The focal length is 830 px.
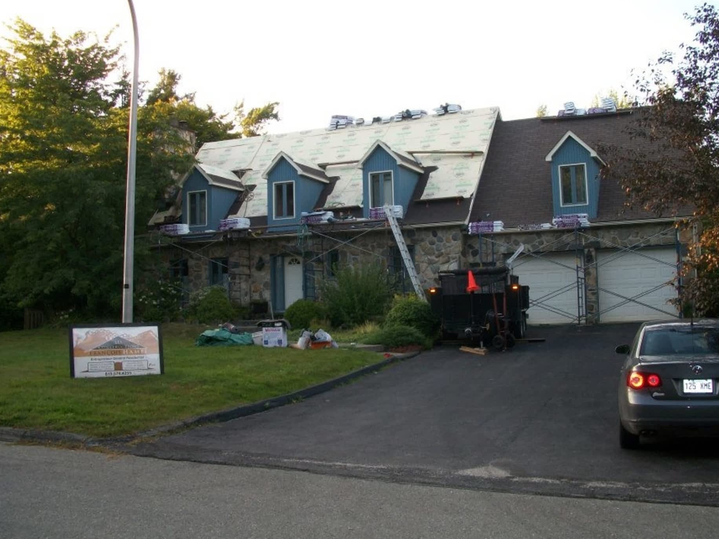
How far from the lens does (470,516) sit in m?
7.18

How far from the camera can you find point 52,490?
8.20 meters

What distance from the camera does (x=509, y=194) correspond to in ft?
90.8

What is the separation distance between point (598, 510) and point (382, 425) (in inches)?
199

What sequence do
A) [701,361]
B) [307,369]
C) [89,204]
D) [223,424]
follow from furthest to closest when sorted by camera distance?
[89,204]
[307,369]
[223,424]
[701,361]

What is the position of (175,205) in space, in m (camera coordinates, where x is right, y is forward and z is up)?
(-7.06, 31.91, 2.47)

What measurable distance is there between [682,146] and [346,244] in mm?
17024

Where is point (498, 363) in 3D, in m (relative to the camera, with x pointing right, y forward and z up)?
(3.08, 18.44, -2.09)

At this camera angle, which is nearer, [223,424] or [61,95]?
[223,424]

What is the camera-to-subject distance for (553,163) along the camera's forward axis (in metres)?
26.6

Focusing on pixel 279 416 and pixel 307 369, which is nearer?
pixel 279 416

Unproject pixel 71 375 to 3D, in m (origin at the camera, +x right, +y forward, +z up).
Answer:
(-4.93, 14.26, -1.81)

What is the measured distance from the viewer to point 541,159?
95.2 feet

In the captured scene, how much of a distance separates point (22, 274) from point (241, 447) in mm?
19596

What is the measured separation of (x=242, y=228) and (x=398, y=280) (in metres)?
5.73

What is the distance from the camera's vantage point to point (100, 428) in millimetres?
11159

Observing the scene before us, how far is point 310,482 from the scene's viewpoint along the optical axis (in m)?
8.63

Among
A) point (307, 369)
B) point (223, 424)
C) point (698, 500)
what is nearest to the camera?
point (698, 500)

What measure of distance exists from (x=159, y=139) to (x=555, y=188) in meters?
13.6

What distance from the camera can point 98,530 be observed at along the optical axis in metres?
6.74

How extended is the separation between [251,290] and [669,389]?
2200 centimetres

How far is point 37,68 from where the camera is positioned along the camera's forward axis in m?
29.2
